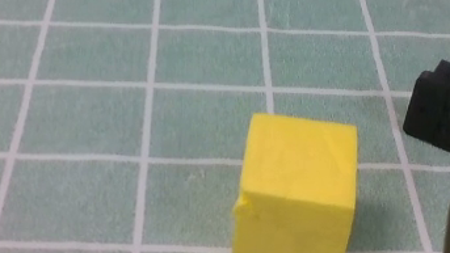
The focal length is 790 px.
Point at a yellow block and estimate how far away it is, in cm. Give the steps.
Location: (299, 194)
Endpoints: (240, 182), (356, 203)
Apparent size = √((356 - 240)² + (203 - 182)²) = 118 px
Physical size ≈ 3.5 cm
Depth = focal length · physical size / apparent size = 790 · 3.5 / 118 = 23.4 cm
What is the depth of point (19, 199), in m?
0.28
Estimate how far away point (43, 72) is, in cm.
32.8
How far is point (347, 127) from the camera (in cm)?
25.8
